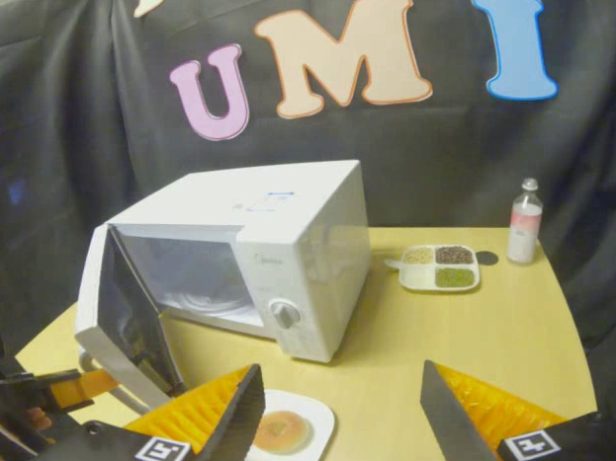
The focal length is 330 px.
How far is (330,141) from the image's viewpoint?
0.732 m

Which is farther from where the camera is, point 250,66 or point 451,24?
point 250,66

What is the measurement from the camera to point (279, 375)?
0.449 meters

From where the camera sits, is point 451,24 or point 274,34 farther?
point 274,34

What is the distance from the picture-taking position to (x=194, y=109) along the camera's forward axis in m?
0.847

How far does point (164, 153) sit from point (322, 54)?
659 mm

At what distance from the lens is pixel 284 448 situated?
0.304 metres

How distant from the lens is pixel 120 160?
1.093 meters

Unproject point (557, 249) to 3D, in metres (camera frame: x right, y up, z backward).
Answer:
(0.633, -0.050, -0.620)

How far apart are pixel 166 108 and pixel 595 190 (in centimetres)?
125.0

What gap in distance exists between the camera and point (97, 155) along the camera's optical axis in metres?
1.024

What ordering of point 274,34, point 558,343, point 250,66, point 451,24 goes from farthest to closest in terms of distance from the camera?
point 250,66 → point 274,34 → point 451,24 → point 558,343

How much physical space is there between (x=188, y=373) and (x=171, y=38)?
1028 millimetres

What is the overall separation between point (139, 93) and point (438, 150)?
98.9cm

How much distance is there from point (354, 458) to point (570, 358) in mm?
347

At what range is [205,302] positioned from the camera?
59.5 cm

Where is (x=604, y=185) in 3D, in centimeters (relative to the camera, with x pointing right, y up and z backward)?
(69.5, 13.3, -48.8)

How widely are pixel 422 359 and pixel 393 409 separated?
102mm

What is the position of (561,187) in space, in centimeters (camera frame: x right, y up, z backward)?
(58.0, 12.2, -54.9)

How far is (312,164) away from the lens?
59.2cm

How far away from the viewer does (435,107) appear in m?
0.592

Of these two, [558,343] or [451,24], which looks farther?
[451,24]

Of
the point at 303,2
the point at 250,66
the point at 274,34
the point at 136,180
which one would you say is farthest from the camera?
the point at 136,180
